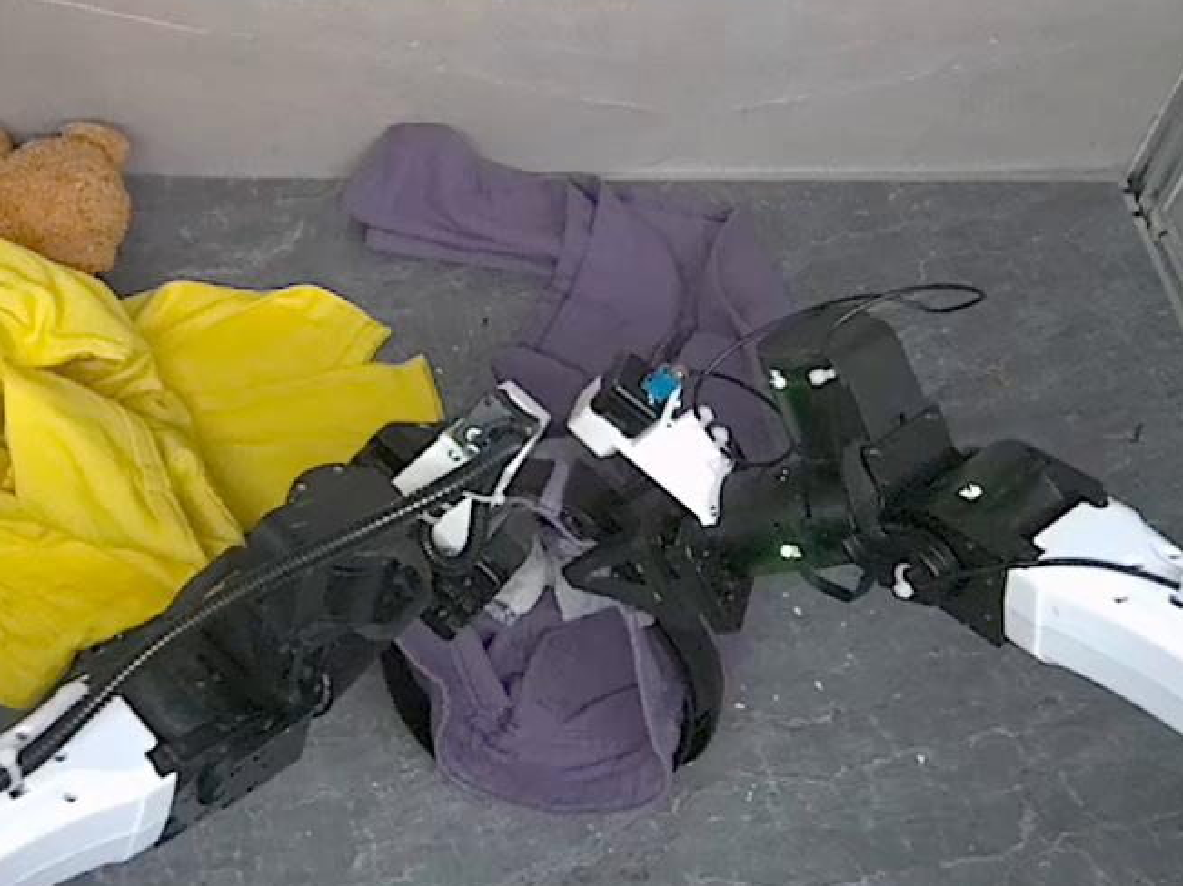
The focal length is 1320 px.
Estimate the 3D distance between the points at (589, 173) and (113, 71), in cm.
43.3
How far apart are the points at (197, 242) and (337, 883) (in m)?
0.569
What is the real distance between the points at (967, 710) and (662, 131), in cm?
56.4
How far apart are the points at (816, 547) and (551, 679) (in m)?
0.289
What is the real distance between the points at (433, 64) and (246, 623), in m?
0.671
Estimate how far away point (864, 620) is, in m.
0.957
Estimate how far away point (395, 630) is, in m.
0.644
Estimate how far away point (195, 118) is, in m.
1.212
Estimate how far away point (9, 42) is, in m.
1.142
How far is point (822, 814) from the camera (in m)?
0.868
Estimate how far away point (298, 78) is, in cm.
117.5
